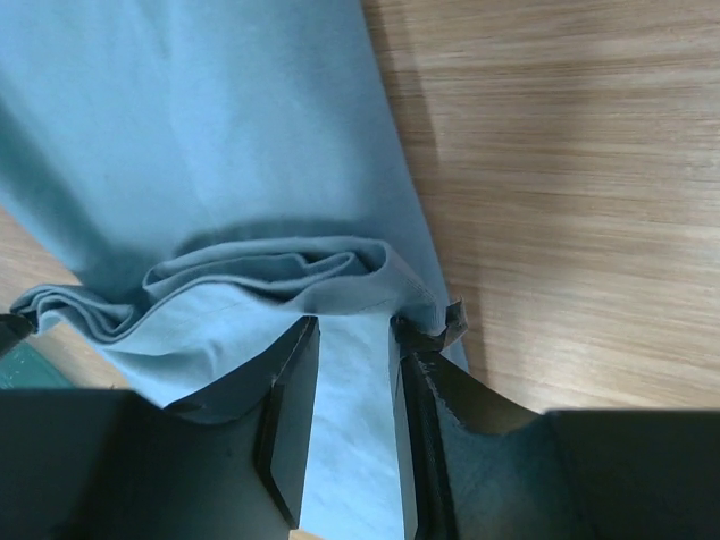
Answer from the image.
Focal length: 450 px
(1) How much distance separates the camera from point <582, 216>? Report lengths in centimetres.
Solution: About 12.0 centimetres
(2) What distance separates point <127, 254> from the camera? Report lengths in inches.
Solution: About 8.9 inches
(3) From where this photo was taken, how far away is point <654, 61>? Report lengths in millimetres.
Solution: About 94 millimetres
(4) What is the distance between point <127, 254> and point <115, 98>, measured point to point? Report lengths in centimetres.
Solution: About 7.9 centimetres
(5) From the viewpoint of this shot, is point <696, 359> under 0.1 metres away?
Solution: No
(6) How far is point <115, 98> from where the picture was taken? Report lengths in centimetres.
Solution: About 18.0 centimetres
